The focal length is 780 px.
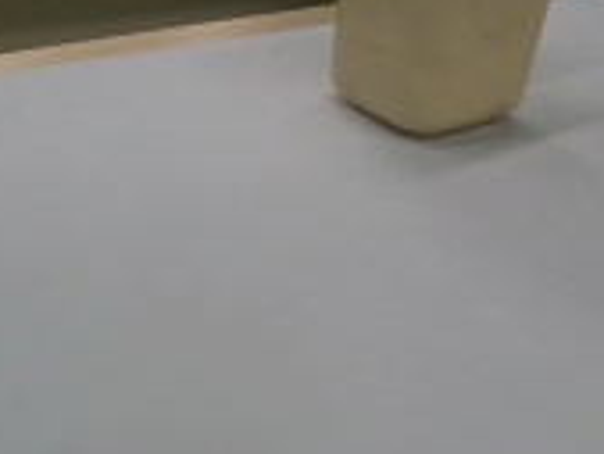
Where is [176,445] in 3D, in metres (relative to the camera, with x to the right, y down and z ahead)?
(-0.035, 0.061, 0.209)

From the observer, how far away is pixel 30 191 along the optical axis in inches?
12.75

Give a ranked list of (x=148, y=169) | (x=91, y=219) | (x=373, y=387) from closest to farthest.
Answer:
(x=373, y=387), (x=91, y=219), (x=148, y=169)

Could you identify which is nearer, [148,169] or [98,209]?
[98,209]

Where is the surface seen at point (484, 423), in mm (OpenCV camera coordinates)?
(53, 58, 229)

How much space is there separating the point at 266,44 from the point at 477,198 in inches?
8.41

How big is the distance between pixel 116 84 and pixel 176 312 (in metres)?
0.21

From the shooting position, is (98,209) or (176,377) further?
(98,209)

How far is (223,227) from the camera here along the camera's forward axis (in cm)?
31.1

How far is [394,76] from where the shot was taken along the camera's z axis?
386mm

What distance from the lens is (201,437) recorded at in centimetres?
21.2

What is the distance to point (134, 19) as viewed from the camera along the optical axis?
5.442ft

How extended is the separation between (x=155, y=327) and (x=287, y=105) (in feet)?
0.66

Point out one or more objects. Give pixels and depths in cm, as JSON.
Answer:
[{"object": "cup", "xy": [444, 5], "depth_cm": 35.8}]

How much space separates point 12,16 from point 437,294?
142.1cm

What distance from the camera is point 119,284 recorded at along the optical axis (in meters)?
0.27

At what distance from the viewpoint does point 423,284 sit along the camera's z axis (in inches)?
11.35

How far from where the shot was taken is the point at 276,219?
0.32m
